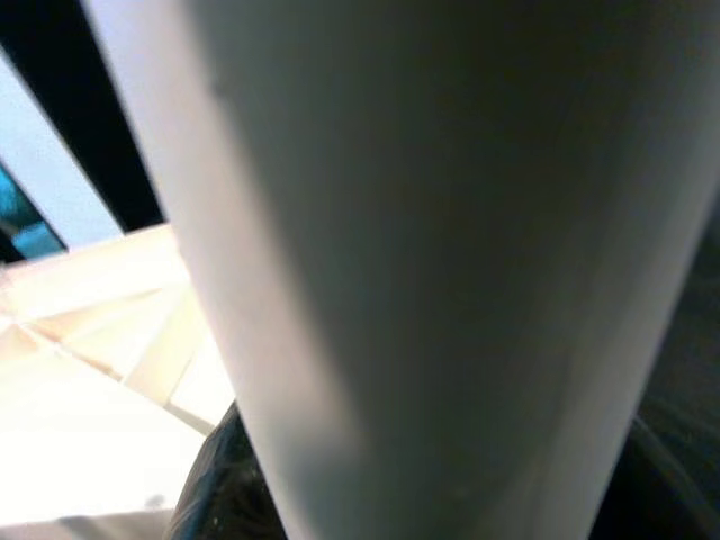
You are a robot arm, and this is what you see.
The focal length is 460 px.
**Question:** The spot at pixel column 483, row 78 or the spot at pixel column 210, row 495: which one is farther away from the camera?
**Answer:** spot at pixel column 210, row 495

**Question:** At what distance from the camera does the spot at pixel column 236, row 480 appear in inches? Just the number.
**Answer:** 2.5

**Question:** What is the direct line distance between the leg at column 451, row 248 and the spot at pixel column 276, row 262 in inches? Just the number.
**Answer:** 0.8

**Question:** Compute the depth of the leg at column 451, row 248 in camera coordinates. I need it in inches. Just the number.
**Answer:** 1.8

